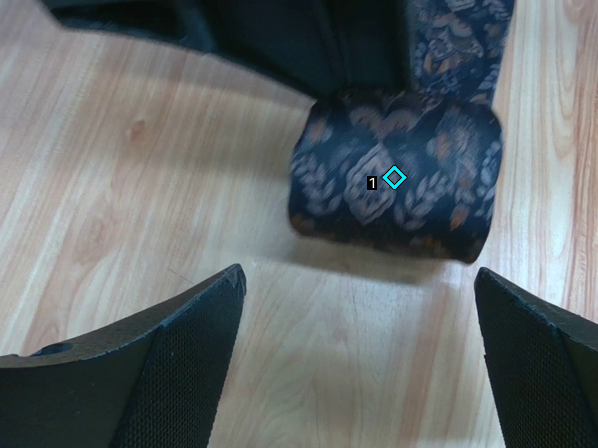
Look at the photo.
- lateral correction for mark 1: 10 mm to the right
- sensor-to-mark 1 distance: 117 mm
